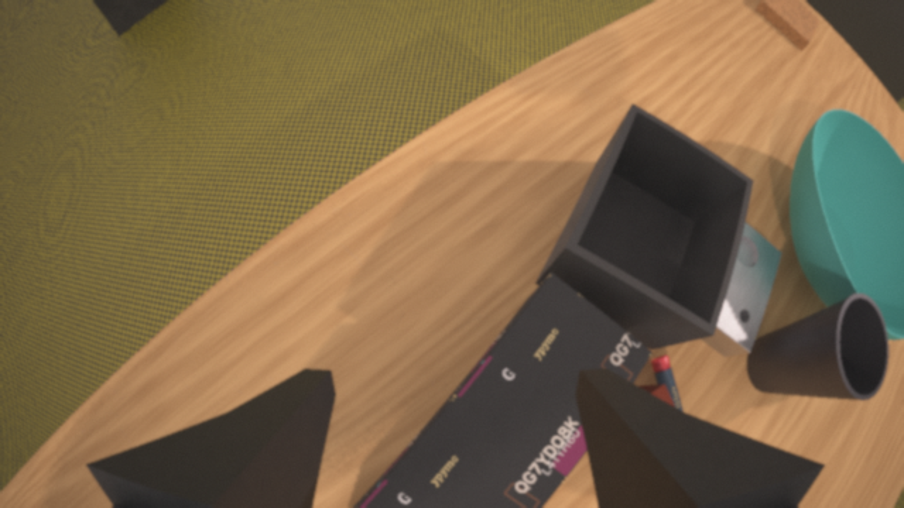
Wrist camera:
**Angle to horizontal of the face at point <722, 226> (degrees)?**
90

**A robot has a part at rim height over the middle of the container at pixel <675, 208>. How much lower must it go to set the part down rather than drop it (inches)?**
2.8

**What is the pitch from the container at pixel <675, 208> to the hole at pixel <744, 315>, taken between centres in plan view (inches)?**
3.8

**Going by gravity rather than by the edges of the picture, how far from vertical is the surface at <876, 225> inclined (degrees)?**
41

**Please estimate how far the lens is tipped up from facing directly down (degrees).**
18

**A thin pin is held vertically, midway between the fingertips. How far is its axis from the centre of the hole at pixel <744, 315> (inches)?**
8.2

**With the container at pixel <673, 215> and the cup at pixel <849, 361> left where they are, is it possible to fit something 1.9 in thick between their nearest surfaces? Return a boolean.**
True

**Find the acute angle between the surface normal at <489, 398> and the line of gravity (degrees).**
0

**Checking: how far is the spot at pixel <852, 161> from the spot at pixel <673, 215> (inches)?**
9.4

